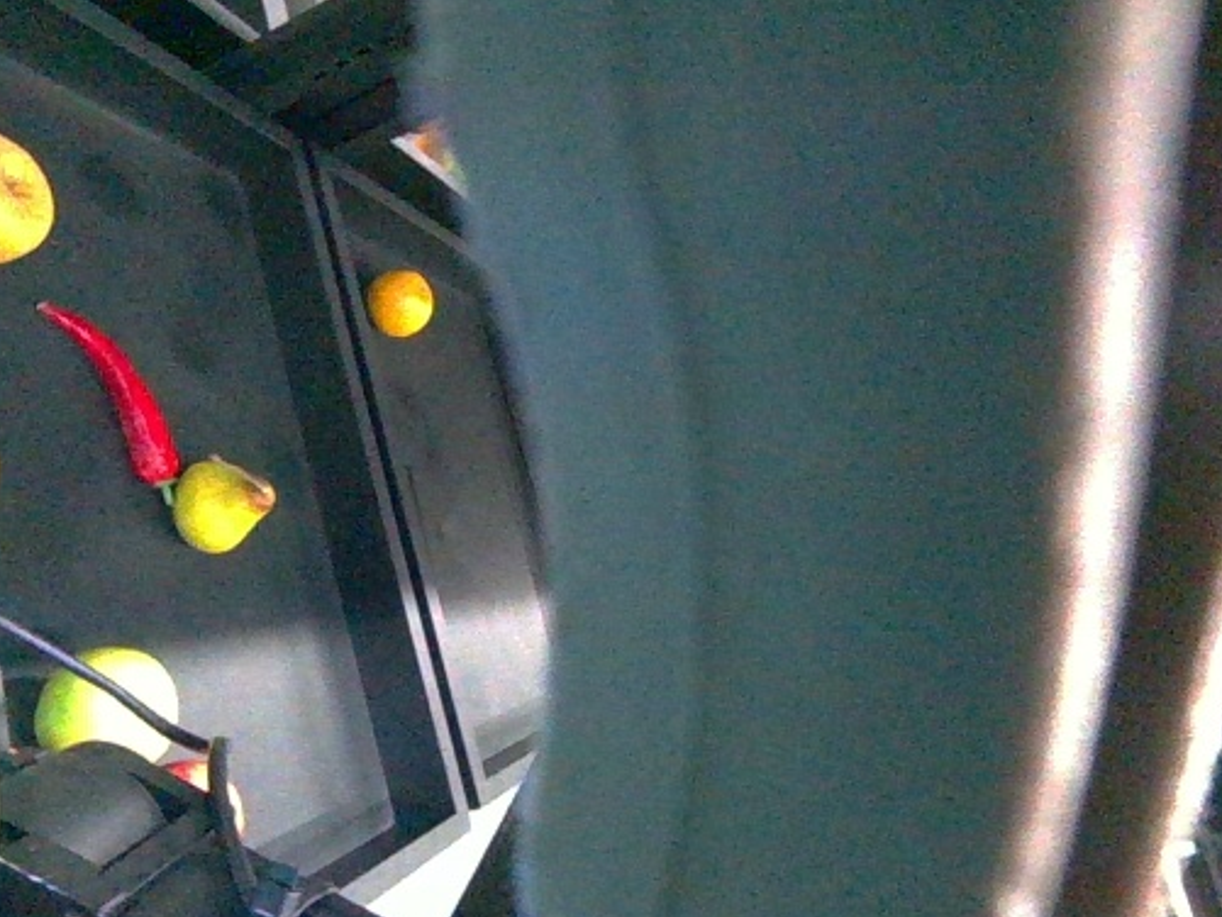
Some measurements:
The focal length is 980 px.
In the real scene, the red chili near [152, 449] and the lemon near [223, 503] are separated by 0.064 m, point to point.
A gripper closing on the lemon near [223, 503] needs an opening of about 0.065 m.
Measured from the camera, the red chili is 0.720 m away.
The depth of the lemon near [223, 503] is 0.731 m.
